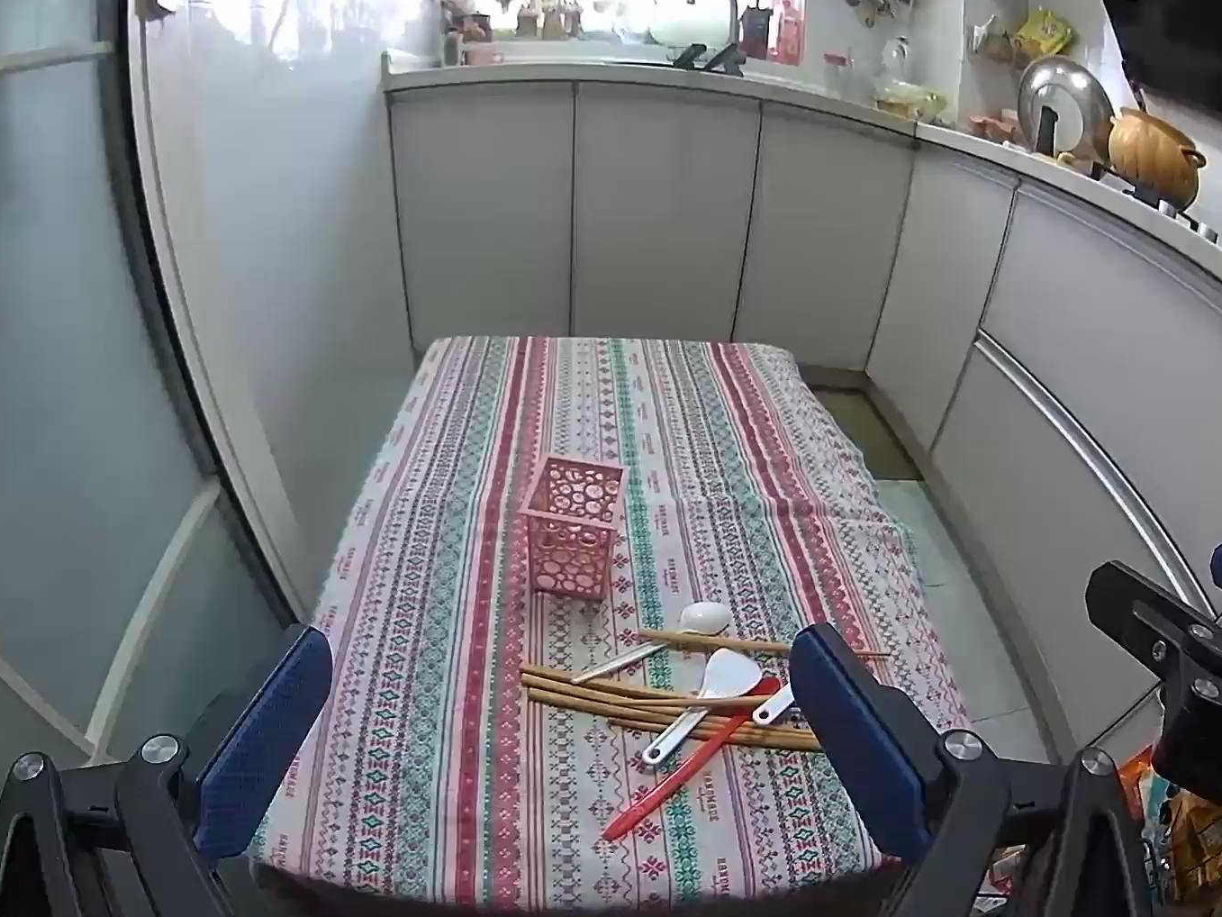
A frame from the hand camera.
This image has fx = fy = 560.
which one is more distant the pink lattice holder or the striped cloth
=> Comparing how far the pink lattice holder and the striped cloth are from the camera, the farther is the pink lattice holder.
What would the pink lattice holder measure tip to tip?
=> Measured end to end, the pink lattice holder is approximately 4.8 in.
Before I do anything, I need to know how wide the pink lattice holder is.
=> The real width of the pink lattice holder is roughly 2.8 in.
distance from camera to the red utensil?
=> Relative to the camera, the red utensil sits at a depth of 16.1 in.
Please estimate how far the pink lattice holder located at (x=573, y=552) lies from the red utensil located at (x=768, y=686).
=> The segment joining the pink lattice holder located at (x=573, y=552) and the red utensil located at (x=768, y=686) has a length of 7.9 in.
